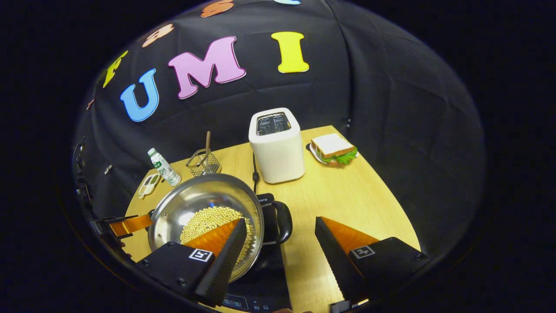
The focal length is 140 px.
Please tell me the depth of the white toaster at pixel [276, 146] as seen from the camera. 11.7 inches
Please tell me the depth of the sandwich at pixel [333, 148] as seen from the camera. 14.7 inches
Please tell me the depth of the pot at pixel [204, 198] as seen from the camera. 10.5 inches
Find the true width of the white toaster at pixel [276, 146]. 4.4 inches
